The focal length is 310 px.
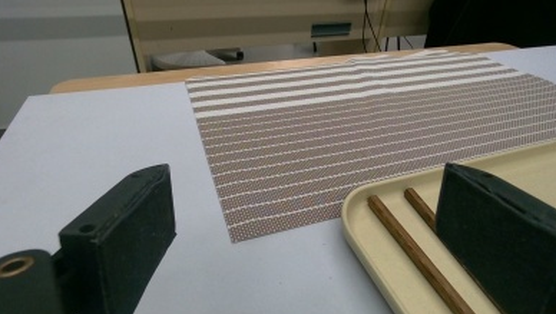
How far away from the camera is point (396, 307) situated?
144mm

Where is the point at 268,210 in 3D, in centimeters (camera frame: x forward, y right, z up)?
(20.4, -0.6, -3.5)

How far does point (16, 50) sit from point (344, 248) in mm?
1407

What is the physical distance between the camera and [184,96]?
1.092 feet

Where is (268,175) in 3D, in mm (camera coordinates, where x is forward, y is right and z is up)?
(233, -7, -14)

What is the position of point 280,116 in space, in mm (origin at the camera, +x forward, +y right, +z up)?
(304, 2, 39)

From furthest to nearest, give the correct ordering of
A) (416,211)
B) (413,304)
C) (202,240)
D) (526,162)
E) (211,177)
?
(526,162) > (211,177) > (416,211) > (202,240) > (413,304)

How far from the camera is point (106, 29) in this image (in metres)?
1.156

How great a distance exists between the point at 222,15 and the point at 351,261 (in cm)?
132.7

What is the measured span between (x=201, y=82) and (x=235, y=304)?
0.899ft

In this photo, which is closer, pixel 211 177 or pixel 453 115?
pixel 211 177

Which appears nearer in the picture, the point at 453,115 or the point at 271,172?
the point at 271,172

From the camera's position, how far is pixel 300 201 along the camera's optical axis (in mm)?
212

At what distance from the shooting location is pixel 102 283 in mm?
61

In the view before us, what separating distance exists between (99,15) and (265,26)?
0.658 m

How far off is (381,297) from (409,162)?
4.99 inches

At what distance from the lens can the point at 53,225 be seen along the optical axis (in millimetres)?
186

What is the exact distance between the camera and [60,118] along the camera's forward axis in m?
0.289

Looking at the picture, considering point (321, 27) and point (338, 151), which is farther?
point (321, 27)

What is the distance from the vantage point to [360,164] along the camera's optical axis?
0.248m

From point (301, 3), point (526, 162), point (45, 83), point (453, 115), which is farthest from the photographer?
point (301, 3)

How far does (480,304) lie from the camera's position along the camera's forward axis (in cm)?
15.5
